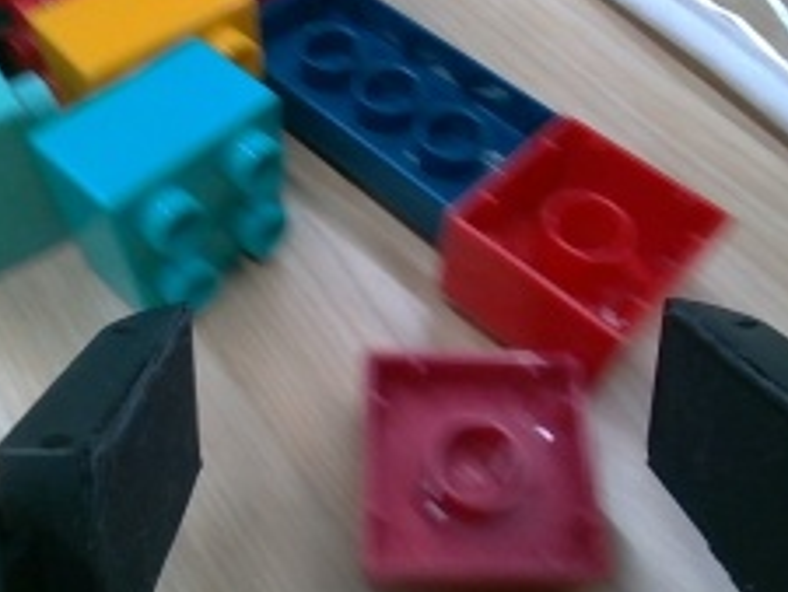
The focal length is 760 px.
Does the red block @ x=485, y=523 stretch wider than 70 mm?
No.
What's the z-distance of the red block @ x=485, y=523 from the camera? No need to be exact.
104 mm.
